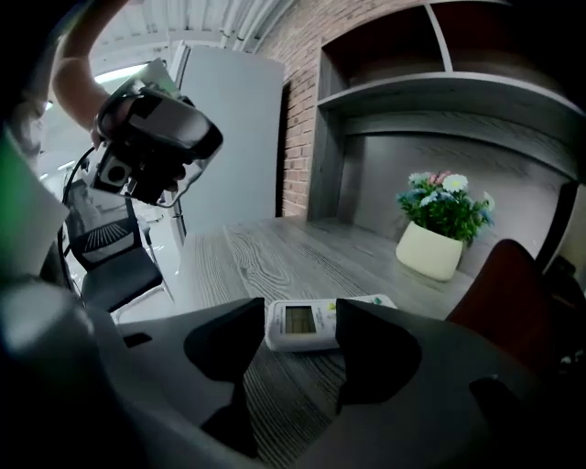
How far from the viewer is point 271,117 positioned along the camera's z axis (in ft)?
1.910

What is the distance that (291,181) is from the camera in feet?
2.437

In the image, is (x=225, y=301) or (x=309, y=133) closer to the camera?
(x=225, y=301)

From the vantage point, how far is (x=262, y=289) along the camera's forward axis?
0.166 metres

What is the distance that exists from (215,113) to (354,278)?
0.783 meters

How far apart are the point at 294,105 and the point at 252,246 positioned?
0.782 metres

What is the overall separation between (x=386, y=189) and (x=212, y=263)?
430 mm

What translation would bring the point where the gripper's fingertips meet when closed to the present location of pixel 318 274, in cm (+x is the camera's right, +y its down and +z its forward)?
(4.0, 0.9, 9.3)

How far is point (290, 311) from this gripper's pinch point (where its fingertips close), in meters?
0.023

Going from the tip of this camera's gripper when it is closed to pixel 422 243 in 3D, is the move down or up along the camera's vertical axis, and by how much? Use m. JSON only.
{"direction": "up", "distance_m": 0.035}

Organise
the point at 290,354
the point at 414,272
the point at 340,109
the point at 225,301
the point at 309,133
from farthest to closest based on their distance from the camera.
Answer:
the point at 309,133 > the point at 340,109 > the point at 414,272 > the point at 225,301 > the point at 290,354

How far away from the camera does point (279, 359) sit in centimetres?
9.2

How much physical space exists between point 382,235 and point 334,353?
0.340m

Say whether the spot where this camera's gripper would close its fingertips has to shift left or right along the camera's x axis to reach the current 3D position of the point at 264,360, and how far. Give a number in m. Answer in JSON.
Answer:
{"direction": "left", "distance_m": 0.020}

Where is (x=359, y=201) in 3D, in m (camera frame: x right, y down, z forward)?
(0.195, -0.096, 0.401)

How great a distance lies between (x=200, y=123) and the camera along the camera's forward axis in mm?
63

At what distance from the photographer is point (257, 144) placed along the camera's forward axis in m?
0.607

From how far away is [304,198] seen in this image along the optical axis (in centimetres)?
67.0

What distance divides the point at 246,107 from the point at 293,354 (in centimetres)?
83.9

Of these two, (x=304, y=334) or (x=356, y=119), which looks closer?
(x=304, y=334)

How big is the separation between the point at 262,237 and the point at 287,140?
0.671 metres

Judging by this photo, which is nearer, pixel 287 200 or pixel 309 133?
pixel 309 133

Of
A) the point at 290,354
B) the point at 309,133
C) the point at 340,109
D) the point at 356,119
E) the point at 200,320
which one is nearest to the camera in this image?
the point at 200,320

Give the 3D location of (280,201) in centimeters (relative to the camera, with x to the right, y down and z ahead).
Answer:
(-10.1, -20.7, 88.0)

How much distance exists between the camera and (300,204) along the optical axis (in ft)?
2.320

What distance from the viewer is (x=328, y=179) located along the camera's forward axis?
0.406 metres

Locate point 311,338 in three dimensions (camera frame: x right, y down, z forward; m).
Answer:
(0.012, 0.084, 0.094)
